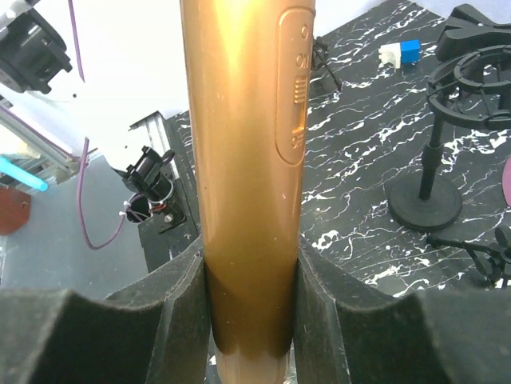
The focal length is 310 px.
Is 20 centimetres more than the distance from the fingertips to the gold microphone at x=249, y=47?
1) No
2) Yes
2)
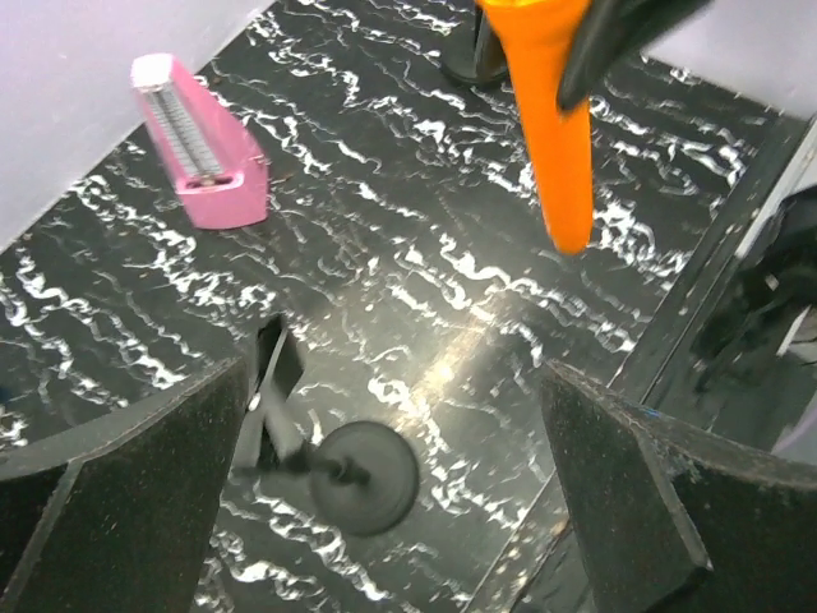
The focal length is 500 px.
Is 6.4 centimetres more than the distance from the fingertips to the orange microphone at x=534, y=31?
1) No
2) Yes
1)
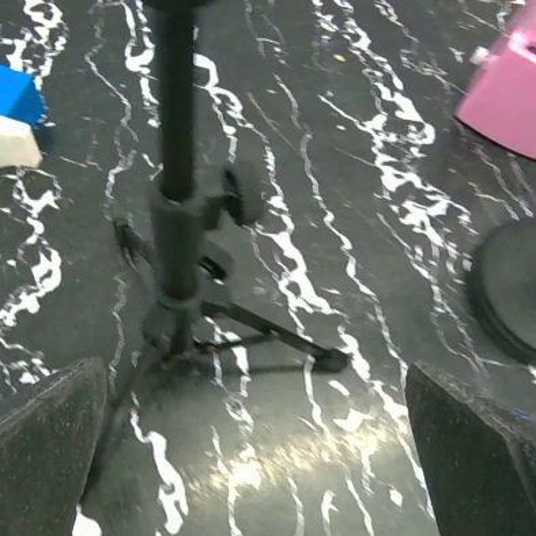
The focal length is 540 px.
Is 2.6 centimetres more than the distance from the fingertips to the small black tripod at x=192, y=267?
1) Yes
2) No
2)
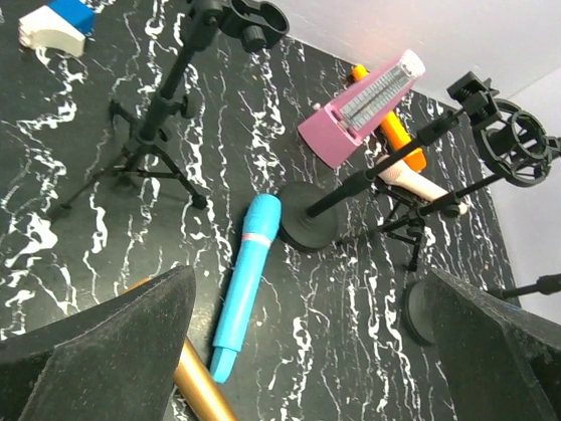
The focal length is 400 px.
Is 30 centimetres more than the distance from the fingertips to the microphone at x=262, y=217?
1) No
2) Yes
1)
